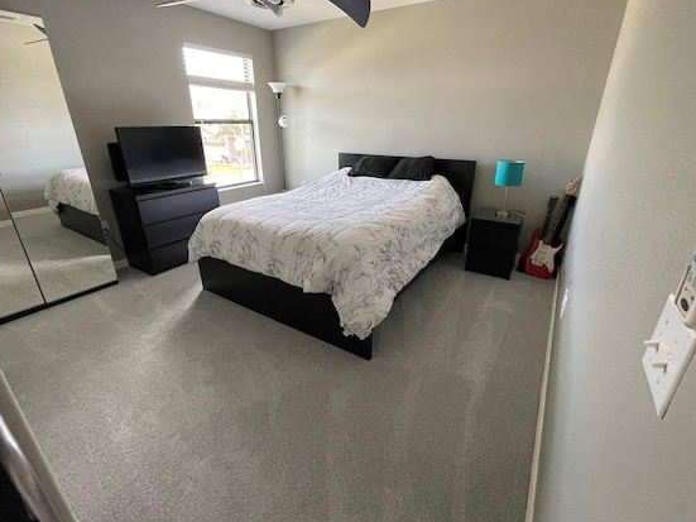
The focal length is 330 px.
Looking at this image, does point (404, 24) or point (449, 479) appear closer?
point (449, 479)

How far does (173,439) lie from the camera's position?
1.58 m

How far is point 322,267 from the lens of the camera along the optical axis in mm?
1945

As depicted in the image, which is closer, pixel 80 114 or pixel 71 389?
pixel 71 389

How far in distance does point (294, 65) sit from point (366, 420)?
430cm

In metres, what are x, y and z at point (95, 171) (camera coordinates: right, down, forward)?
(-2.29, -0.82, 3.00)

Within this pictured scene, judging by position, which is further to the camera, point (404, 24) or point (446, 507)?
point (404, 24)

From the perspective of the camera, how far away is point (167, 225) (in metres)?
3.18

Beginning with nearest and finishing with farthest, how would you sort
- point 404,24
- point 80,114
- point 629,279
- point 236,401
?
point 629,279
point 236,401
point 80,114
point 404,24

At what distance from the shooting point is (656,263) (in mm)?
568

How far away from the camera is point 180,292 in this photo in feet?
9.47

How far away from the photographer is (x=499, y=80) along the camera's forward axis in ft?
10.0

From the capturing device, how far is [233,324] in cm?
242

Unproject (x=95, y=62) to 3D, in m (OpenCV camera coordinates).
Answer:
(-2.18, -1.72, 2.83)

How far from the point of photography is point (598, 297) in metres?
1.03

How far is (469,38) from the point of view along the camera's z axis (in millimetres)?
3073

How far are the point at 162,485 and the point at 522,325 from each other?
7.48 feet

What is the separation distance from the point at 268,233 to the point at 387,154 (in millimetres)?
2258

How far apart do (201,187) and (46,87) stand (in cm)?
132

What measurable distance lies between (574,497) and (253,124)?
187 inches

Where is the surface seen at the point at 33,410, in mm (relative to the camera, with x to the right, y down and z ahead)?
(-1602, 756, 1732)

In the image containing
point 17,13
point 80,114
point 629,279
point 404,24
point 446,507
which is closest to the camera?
point 629,279

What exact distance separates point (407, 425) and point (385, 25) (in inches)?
150
